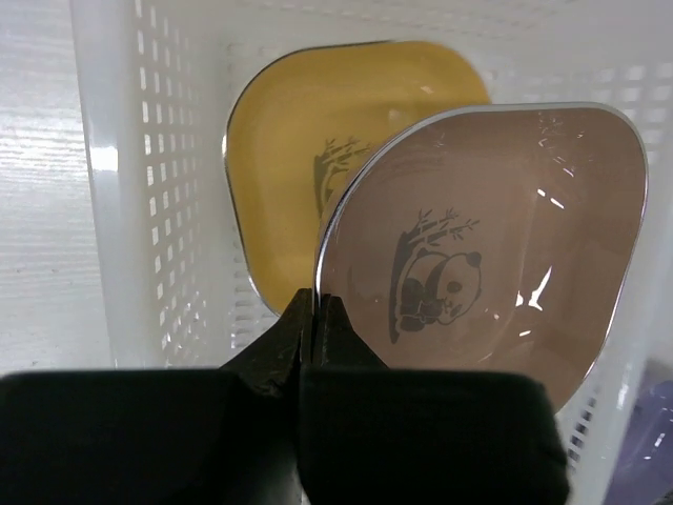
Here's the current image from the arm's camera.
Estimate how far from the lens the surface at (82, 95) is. 20.1 cm
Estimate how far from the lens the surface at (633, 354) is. 40.1 cm
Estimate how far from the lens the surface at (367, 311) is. 16.8 cm
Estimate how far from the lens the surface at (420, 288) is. 17.0 cm
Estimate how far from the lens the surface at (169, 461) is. 3.0 cm
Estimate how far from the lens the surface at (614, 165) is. 16.0 cm
